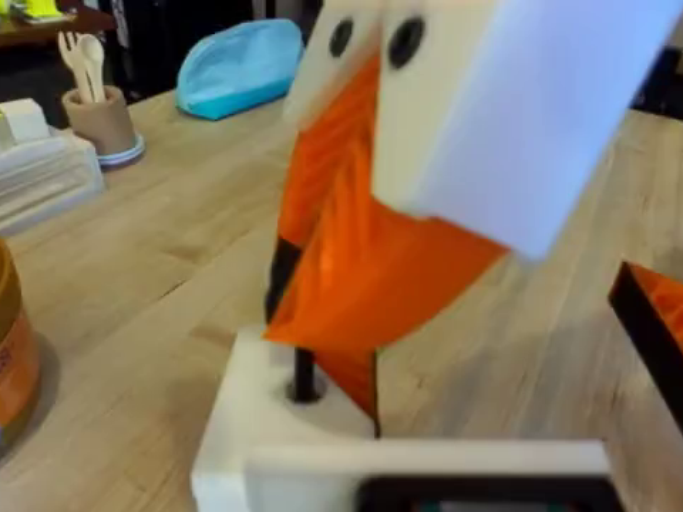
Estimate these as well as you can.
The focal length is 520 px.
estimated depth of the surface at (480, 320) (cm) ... 41.2
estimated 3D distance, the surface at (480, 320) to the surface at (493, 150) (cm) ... 34.0
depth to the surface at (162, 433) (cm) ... 32.0
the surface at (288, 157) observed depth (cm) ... 62.0
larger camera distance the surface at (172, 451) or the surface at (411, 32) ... surface at (172, 451)
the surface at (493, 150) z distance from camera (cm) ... 9.1
